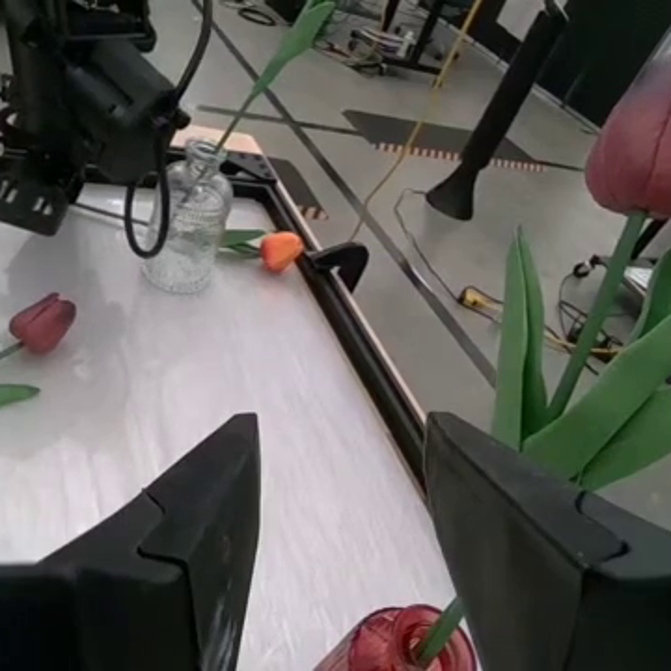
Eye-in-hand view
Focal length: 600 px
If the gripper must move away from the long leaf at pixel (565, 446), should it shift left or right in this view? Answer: Left.
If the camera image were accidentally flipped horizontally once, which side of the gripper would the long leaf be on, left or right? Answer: Left.
